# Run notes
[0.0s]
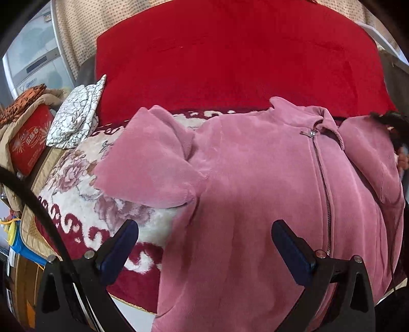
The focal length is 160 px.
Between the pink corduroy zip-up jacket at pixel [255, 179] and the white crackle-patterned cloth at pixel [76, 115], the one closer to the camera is the pink corduroy zip-up jacket.
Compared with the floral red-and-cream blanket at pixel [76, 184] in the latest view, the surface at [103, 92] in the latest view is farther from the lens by 20.9 cm.
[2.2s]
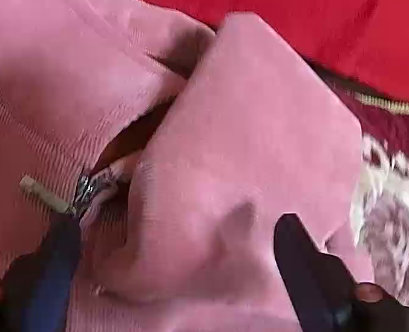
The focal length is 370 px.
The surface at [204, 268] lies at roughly 14.6 cm from the camera.
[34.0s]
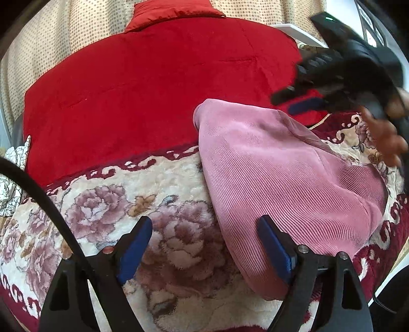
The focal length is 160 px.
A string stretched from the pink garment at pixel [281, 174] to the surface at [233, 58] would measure 49.0 cm.
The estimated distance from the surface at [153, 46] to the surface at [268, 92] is 43.0 cm.
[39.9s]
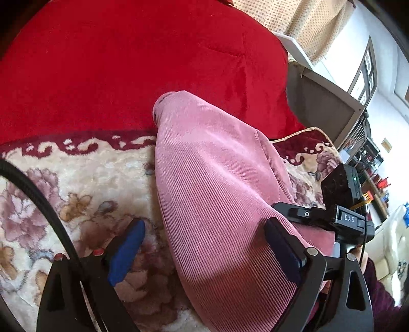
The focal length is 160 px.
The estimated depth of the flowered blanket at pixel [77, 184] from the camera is 17.0 cm.
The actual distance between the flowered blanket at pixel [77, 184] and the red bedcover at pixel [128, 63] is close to 30.6 cm.
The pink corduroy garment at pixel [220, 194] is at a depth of 12.7 cm.
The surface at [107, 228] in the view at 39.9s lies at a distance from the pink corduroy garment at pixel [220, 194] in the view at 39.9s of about 13.3 cm.
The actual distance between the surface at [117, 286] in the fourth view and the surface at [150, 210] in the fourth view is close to 10.0 cm.
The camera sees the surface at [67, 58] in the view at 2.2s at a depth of 16.4 cm.
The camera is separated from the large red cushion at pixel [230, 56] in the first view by 38.6 cm.
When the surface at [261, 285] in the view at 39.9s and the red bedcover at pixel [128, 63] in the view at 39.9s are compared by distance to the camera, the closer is the surface at [261, 285] in the view at 39.9s.
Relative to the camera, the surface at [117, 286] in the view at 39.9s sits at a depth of 10.8 cm.
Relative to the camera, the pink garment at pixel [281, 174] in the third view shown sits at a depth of 14.2 cm.
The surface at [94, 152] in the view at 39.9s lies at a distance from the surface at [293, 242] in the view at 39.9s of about 28.6 cm.
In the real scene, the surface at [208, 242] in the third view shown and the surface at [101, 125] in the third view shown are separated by 45.6 cm, point to point.
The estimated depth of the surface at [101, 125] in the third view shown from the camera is 39.1 cm.
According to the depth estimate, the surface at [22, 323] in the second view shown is 6.6 cm from the camera.
